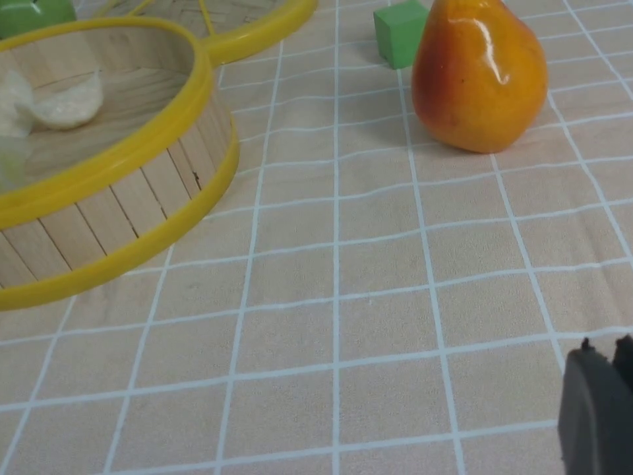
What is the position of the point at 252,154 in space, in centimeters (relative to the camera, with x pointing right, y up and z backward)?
(-4.3, 5.6, -41.1)

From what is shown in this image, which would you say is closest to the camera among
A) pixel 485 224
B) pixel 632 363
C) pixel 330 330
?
pixel 632 363

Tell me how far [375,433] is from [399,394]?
0.020 metres

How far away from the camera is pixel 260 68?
502 millimetres

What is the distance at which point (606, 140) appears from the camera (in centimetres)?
34.6

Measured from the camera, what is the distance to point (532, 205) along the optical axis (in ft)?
1.047

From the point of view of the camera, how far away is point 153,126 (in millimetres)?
330

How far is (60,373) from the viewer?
12.03 inches

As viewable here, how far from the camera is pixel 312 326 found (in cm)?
29.1

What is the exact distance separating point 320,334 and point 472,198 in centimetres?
12.0

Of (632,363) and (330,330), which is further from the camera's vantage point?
(330,330)

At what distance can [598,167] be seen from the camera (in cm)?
33.0

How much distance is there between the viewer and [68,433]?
278mm

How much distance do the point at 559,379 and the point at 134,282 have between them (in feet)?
0.749

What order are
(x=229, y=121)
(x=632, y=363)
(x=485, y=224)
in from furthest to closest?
(x=229, y=121) > (x=485, y=224) > (x=632, y=363)

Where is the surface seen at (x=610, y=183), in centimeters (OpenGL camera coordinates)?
(16.2, 3.0, -31.9)

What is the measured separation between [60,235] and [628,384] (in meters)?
0.293

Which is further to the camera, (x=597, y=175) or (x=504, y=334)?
(x=597, y=175)

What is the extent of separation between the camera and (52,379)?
0.303 metres

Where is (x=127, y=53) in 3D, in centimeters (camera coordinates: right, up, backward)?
(-13.6, 13.4, -45.3)

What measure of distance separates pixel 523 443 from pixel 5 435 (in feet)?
0.750

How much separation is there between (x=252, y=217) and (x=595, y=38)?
289 mm

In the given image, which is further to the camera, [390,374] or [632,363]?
[390,374]
